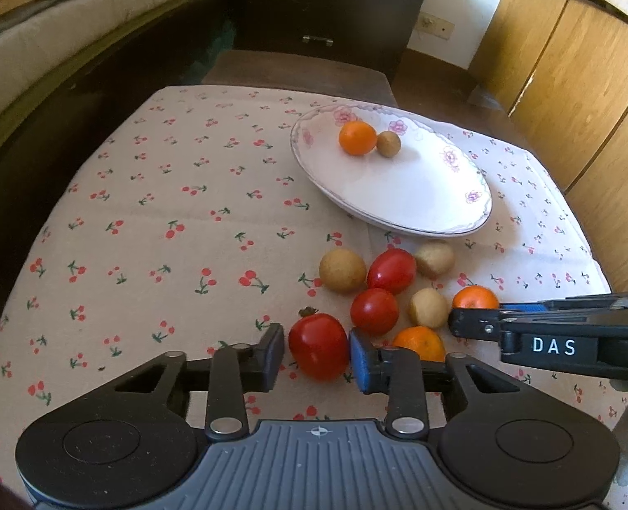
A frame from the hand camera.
how far away is the largest red tomato at (319, 346) from the camera in this shot
Tell me briefly. Answer: Depth: 142 mm.
how far away is the surface at (237, 169) from the camera in this shot
Tell me briefly. Answer: Depth: 252 mm.
how far away is the surface at (190, 344) from the camera in this shot
Tell me briefly. Answer: Depth: 159 mm.
